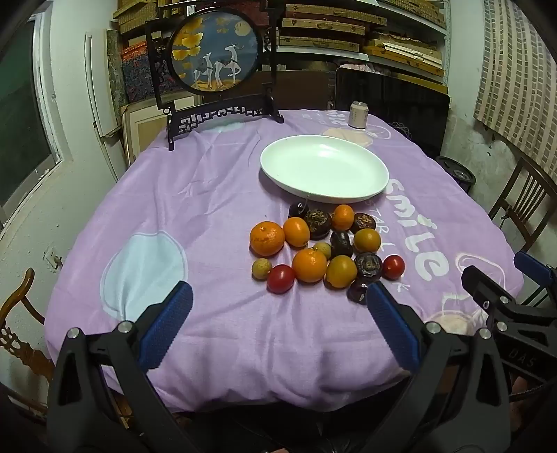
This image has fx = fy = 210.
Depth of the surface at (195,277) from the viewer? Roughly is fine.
25 cm.
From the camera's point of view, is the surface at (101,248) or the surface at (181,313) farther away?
The surface at (101,248).
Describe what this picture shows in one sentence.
Black robotic gripper arms reach toward a group of colourful round fruits and an empty white dish on a purple cloth, with a decorative round panel and stacked items on shelves behind.
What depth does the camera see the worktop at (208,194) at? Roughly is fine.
37 cm.
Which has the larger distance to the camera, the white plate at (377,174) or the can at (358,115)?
The can.
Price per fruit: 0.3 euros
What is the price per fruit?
0.3 euros
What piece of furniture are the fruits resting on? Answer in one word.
Table
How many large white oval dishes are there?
There is one large white oval dish.
